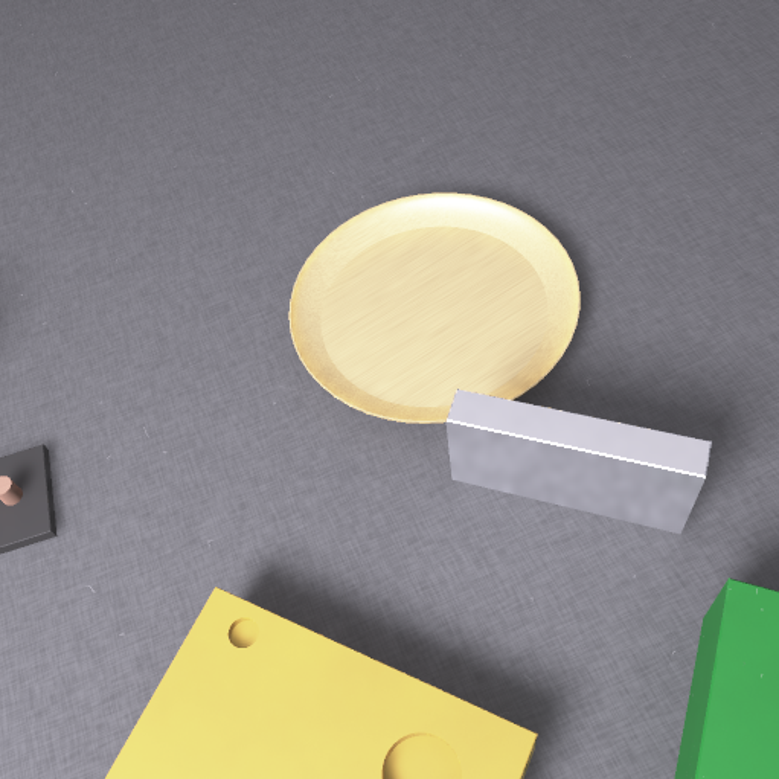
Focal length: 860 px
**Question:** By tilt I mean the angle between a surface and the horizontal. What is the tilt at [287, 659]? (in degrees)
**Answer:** 0 degrees

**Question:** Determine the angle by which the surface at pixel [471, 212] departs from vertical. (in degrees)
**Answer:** 58 degrees

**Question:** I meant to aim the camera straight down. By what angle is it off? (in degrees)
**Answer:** 34 degrees

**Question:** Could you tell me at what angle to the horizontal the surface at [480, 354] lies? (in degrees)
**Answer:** 0 degrees

